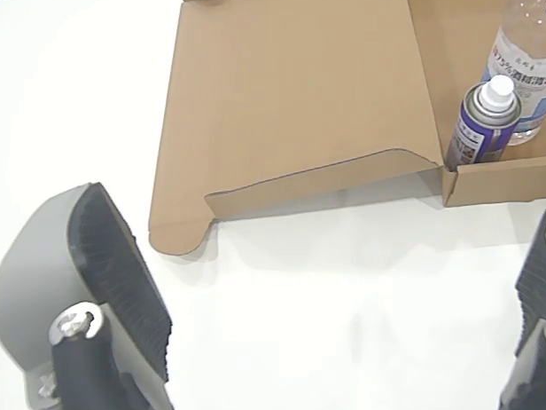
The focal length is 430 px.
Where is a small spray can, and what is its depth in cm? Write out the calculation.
Location: (491, 107)
Edge pixels: (459, 117), (512, 133)
Size in the image = √((512 − 459)² + (133 − 117)²) = 55 px
Real size ≈ 4.1 cm
Distance = focal length × real size / size in the image = 430 × 4.1 / 55 = 32.1 cm
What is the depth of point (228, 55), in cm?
47.0
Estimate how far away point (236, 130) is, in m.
0.42
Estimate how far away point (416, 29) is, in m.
0.48
